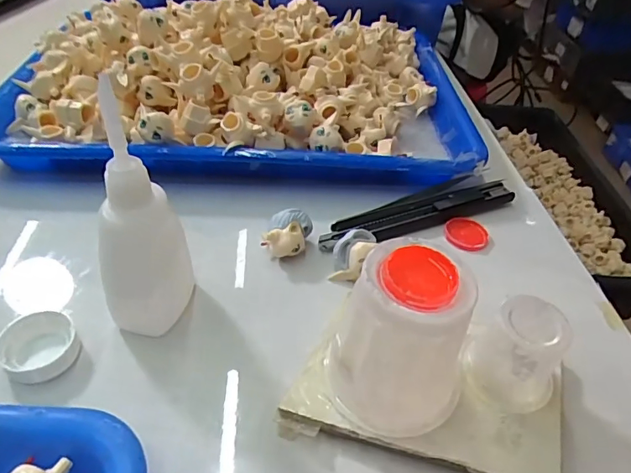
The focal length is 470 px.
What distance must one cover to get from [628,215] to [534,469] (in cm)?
65.4

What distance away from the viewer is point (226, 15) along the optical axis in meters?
0.333

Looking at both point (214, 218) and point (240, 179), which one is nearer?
point (214, 218)

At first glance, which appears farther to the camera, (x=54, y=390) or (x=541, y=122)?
(x=541, y=122)

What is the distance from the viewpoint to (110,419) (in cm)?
16.1

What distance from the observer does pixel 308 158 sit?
28.5cm

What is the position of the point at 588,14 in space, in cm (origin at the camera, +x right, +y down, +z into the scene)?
(116.2, -94.4, 199.1)

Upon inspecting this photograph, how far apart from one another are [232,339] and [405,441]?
0.090 metres

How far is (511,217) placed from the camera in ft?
0.998

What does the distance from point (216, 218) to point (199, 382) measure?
0.109m

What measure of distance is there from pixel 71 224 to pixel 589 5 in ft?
7.715

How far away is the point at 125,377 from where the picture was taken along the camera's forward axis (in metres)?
0.201

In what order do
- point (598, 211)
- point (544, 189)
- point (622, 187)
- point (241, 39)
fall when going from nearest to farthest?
point (241, 39), point (598, 211), point (544, 189), point (622, 187)

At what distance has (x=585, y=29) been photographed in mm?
2063

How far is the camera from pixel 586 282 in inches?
10.34

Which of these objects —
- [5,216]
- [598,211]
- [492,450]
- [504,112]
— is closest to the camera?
[492,450]

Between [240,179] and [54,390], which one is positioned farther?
[240,179]

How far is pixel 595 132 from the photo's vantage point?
1.843 meters

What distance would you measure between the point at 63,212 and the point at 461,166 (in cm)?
24.1

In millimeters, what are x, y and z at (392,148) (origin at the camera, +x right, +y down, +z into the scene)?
(50, -57, 303)

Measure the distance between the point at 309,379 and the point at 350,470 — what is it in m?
0.038

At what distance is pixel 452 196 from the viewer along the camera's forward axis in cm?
29.6

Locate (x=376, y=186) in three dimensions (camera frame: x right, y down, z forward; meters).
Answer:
(0.041, -0.034, 0.317)
